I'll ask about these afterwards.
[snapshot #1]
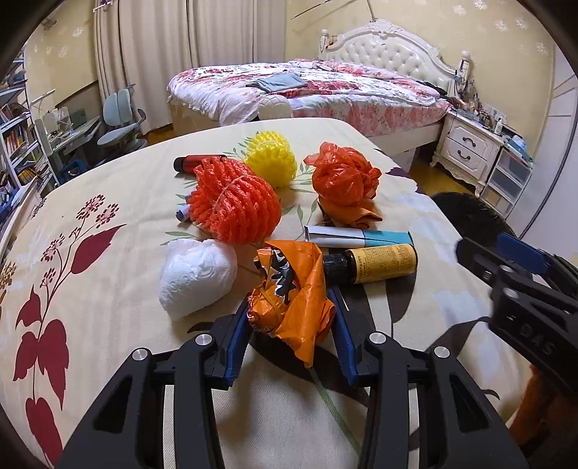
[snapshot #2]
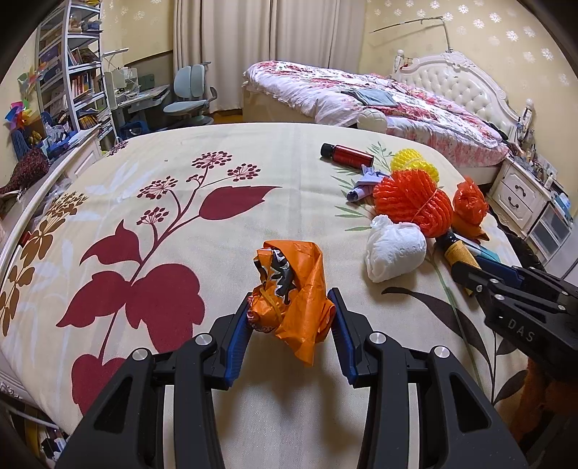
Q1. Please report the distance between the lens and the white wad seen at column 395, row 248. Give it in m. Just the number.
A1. 0.136

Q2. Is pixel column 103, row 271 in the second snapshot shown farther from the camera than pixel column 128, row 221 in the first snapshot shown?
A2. no

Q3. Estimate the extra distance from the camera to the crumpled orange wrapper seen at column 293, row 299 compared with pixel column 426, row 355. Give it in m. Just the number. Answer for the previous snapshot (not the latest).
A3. 0.032

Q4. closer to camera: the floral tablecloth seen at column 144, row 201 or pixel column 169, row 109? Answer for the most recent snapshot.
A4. floral tablecloth seen at column 144, row 201

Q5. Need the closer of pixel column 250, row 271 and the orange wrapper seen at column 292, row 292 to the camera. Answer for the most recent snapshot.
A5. orange wrapper seen at column 292, row 292

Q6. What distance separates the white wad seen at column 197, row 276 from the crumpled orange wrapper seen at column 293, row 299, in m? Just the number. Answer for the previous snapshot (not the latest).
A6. 0.052

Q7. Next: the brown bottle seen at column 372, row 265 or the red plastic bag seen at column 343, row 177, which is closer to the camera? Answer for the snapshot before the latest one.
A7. brown bottle

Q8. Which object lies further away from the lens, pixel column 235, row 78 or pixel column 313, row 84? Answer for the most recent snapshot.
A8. pixel column 235, row 78

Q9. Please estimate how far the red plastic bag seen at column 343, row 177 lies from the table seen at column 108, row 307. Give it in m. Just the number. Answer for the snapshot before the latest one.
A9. 0.212

